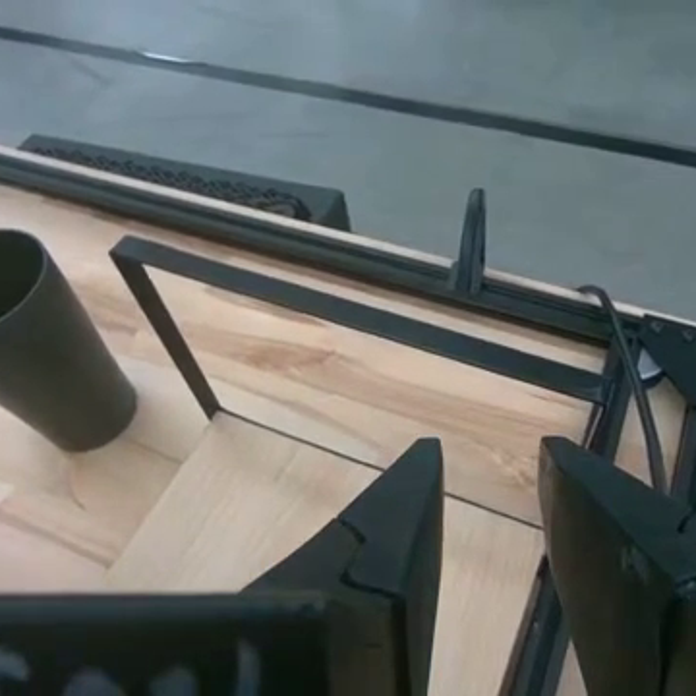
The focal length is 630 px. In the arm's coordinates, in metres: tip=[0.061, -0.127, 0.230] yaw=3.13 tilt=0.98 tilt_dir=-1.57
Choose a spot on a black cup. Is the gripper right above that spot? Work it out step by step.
Black cup: pixel (8, 339)
Where the gripper would land: (462, 665)
Error right in the picture ≈ -0.221 m
Error up in the picture ≈ 0.134 m
Picture right, in the arm's axes = (cos(yaw), sin(yaw)) = (cos(3.13), sin(3.13)) = (-1.000, 0.012)
Picture up, in the arm's axes = (-sin(yaw), cos(yaw)) = (-0.012, -1.000)
Move = error right · picture right + error up · picture up = -0.221 · (-1.000, 0.012) + 0.134 · (-0.012, -1.000) = (0.219, -0.137) m
New position = tip + move = (0.061, -0.127) + (0.219, -0.137) = (0.280, -0.264) m
Distance to move = √(0.219² + (-0.137)²) = 0.258 m
Lined up (within 0.02 m)? 0.258 ≥ 0.02, so no
